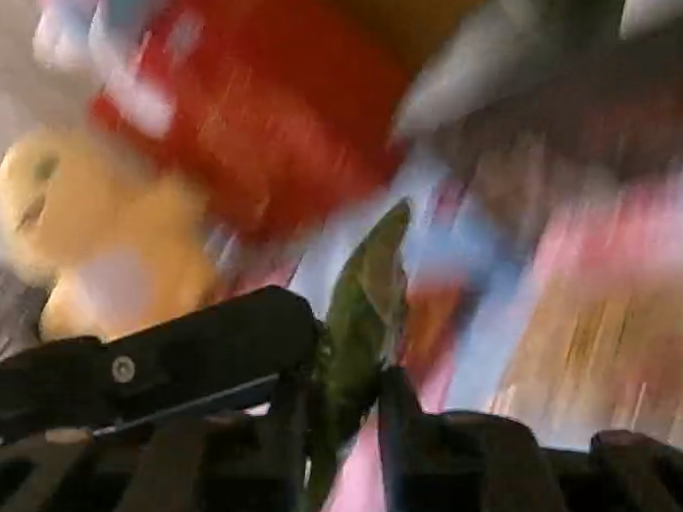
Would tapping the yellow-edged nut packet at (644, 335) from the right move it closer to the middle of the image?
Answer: yes
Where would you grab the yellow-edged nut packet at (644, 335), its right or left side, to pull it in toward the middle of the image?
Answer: left
